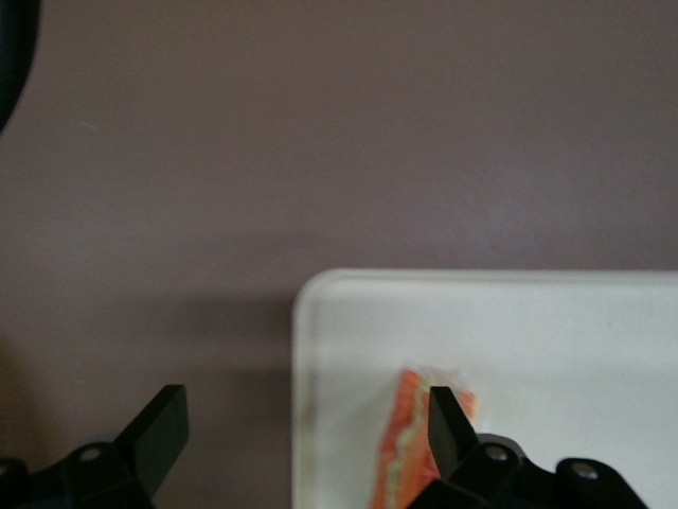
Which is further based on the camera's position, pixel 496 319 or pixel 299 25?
pixel 299 25

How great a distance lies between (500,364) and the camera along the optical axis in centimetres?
27.3

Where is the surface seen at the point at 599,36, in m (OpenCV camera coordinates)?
(0.169, -0.147, 0.269)

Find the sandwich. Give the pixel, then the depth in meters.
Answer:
[408, 446], 0.244 meters

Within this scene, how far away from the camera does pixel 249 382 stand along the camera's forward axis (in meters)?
0.298

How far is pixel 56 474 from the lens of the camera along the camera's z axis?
10.0cm

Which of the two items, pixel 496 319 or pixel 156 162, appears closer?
pixel 496 319

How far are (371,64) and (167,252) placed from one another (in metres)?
0.201

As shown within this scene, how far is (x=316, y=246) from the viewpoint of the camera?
11.50 inches

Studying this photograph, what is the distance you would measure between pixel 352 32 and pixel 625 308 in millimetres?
262

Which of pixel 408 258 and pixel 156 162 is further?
pixel 156 162

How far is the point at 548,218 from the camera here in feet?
0.892

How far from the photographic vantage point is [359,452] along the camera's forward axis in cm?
28.4

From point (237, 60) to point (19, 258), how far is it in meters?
0.230

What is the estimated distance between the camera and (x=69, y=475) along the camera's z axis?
0.096m

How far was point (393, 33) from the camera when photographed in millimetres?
285

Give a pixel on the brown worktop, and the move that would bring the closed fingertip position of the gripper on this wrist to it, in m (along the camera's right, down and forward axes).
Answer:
(319, 159), offset (-0.004, -0.124, 0.129)

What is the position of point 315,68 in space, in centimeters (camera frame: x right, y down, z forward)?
(-1.9, -13.7, 29.2)

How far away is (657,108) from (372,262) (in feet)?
0.686
